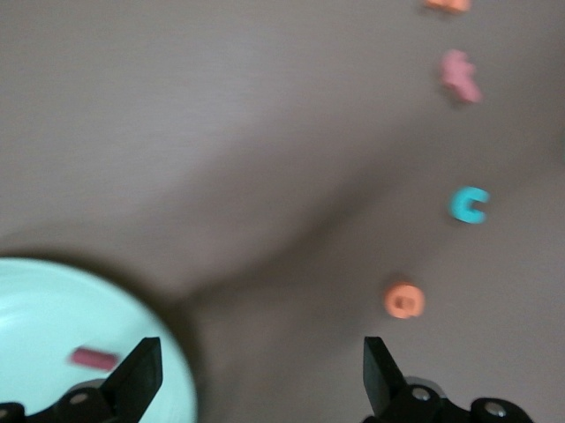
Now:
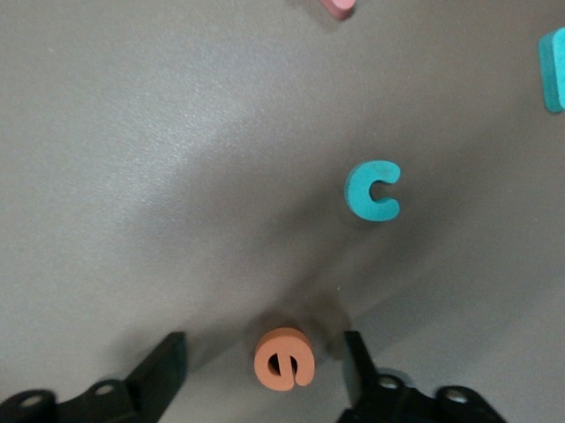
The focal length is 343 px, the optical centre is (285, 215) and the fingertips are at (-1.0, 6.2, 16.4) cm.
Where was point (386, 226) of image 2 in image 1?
[470, 225]
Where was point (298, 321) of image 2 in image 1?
[414, 279]
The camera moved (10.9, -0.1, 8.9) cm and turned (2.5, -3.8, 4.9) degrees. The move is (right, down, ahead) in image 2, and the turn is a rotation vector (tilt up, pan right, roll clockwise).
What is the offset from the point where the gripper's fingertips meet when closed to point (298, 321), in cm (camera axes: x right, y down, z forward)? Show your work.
Match in image 1: (414, 279)
Lens distortion: small
Without the rotation = (414, 279) rotated by (-2.5, 3.8, -4.9) degrees = (448, 284)
Disparity in x = 448 − 298 = 150 px
Pixels from centre = 448 − 285 = 163 px
Depth = (focal length × move right − pixels from centre × move ahead) ÷ disparity = (343 × 10.9 − 163 × 8.9) ÷ 150 = (3738.7 − 1450.7) ÷ 150 = 2288 ÷ 150 = 15.3 cm
Right of the camera = (x − centre x) × depth ÷ focal length = (298 − 285) × 15.3 ÷ 343 = 0.6 cm
Down from the camera = (y − centre y) × depth ÷ focal length = (321 − 215) × 15.3 ÷ 343 = 4.7 cm
From the fingertips = (right, down, depth) − fingertips = (0.6, 4.7, 15.3) − (-1.0, 6.2, 16.4) = (1.6, -1.5, -1.1) cm
Is that point where the fingertips would close? maybe
